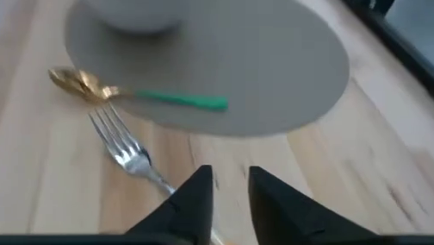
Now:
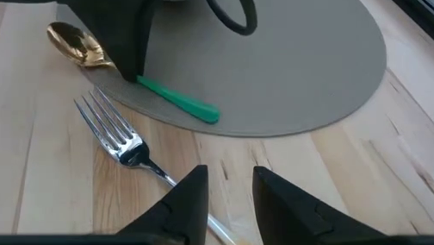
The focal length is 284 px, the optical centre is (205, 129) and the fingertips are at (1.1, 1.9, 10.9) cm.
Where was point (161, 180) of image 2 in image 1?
[161, 186]
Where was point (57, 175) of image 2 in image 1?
[69, 181]
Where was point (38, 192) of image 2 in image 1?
[52, 196]
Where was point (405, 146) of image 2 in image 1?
[377, 164]
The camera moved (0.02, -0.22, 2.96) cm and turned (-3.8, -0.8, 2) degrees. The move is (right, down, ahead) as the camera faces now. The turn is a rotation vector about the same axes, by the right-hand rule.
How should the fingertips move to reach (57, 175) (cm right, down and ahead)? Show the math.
In image 1: (69, 181)
Lens distortion: small
With the camera's turn undone = (69, 181) rotated by (3.8, 0.8, -2) degrees = (77, 166)
Disparity in x = 77 − 57 = 20 px
Pixels from centre = 77 − 205 = -128 px
Depth = (focal length × move right − pixels from centre × move ahead) / disparity = (284 × 0.02 − (-128) × 2.96) / 20 = (5.68 − (-378.88)) / 20 = 384.56 / 20 = 19.2 cm
Right of the camera = (x − centre x) × depth / focal length = (57 − 205) × 19.2 / 284 = -10.0 cm
Down from the camera = (y − centre y) × depth / focal length = (175 − 129) × 19.2 / 284 = 3.1 cm
From the fingertips = (right, down, depth) − fingertips = (-10.0, 3.1, 19.2) − (1.1, 1.9, 10.9) = (-11.1, 1.2, 8.3) cm
Between the fingers? no
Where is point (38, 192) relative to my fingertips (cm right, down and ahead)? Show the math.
In image 1: (52, 196)
Lens distortion: small
With the camera's turn undone = (52, 196) rotated by (3.8, 0.8, -2) degrees = (61, 181)
Disparity in x = 61 − 38 = 23 px
Pixels from centre = 61 − 205 = -144 px
Depth = (focal length × move right − pixels from centre × move ahead) / disparity = (284 × 0.02 − (-144) × 2.96) / 23 = (5.68 − (-426.24)) / 23 = 431.92 / 23 = 18.8 cm
Right of the camera = (x − centre x) × depth / focal length = (38 − 205) × 18.8 / 284 = -11.1 cm
Down from the camera = (y − centre y) × depth / focal length = (192 − 129) × 18.8 / 284 = 4.2 cm
From the fingertips = (right, down, depth) − fingertips = (-11.1, 4.2, 18.8) − (1.1, 1.9, 10.9) = (-12.2, 2.3, 7.9) cm
Between the fingers? no
